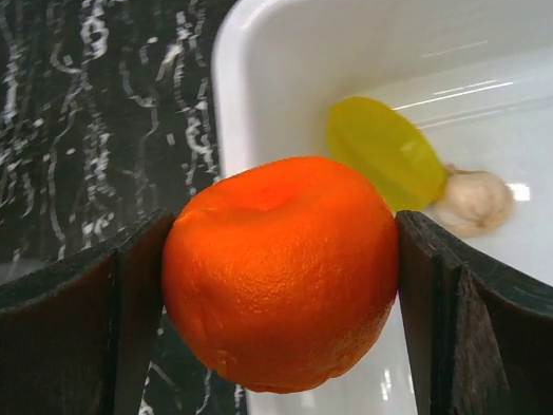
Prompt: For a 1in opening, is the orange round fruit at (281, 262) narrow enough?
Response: Nope.

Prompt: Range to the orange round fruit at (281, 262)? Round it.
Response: About 11cm.

